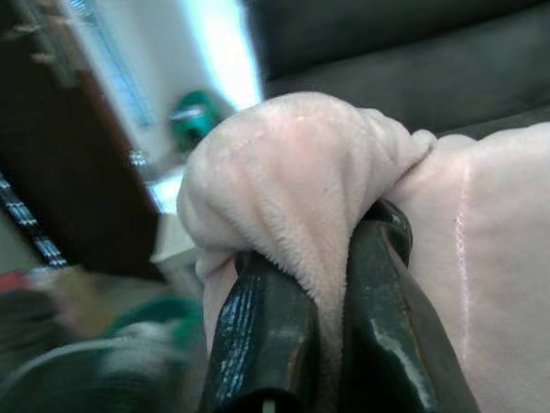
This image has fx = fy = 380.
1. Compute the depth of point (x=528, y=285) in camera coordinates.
Around 0.091 metres.
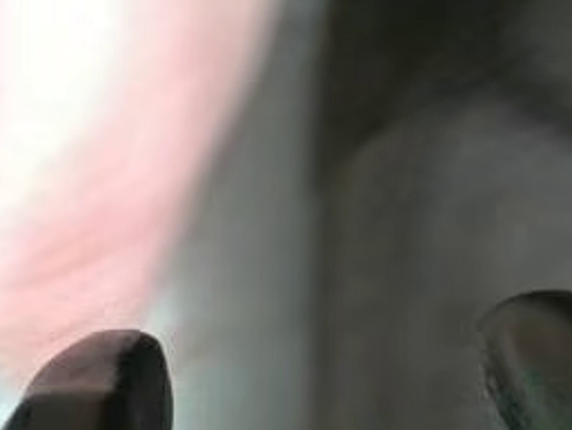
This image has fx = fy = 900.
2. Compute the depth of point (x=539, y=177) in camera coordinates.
Around 0.378 metres.
